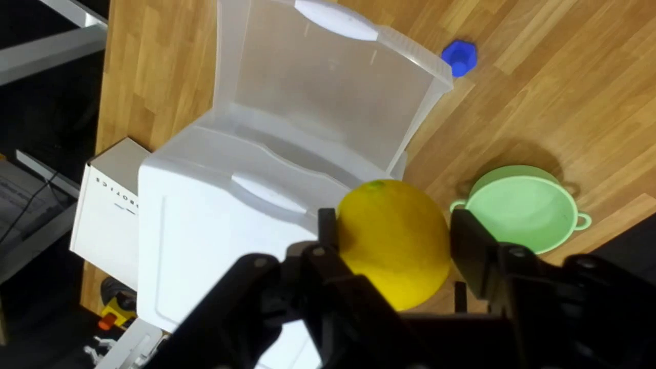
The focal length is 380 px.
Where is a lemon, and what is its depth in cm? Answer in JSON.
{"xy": [393, 243], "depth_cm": 15.9}
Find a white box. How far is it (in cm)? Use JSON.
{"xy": [105, 216], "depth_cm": 82.8}
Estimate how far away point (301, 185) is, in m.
0.41
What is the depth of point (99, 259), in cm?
93.9
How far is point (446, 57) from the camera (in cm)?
51.7
